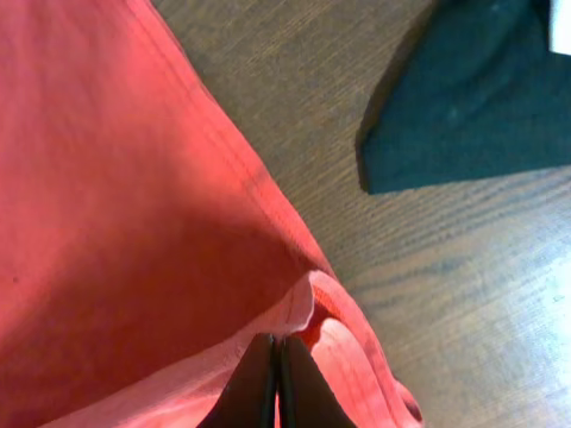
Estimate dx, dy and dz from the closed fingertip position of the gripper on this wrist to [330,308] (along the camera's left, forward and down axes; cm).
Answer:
(-2.4, 9.2, 1.1)

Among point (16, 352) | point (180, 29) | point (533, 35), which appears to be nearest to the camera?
point (533, 35)

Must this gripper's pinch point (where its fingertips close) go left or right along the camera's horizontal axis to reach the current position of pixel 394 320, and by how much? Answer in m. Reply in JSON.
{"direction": "right", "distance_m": 0.056}

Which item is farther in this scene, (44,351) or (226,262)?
(44,351)

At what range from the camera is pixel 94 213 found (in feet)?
0.715

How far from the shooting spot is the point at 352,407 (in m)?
0.179

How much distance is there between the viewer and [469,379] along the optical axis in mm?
189

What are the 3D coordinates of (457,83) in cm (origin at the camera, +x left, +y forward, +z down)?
(-7.6, 17.1, -5.7)

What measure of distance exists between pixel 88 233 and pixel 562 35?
0.248 metres

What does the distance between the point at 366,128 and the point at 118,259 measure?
154mm

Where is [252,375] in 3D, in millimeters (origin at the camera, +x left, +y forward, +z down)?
(6, 70, 29)

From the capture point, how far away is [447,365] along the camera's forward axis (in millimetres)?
190

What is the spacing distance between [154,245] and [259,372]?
0.158 metres

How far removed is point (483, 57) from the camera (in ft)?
0.547

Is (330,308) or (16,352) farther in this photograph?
(16,352)

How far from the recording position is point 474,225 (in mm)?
181

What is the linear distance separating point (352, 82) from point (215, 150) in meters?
0.076

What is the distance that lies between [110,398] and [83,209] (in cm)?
11.3

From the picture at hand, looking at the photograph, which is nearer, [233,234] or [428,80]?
[428,80]

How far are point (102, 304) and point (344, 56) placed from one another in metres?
0.190

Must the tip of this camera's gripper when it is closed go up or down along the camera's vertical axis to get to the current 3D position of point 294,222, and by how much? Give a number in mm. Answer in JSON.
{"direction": "up", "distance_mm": 30}

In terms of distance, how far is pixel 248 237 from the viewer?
0.201m

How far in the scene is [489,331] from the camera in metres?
0.185

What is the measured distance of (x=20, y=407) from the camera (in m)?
0.241

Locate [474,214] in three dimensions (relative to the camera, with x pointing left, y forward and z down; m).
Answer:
(-0.087, 0.180, 0.000)

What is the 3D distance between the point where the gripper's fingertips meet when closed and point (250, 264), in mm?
109

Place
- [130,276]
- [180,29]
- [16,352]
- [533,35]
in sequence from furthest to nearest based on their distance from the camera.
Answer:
[16,352], [130,276], [180,29], [533,35]
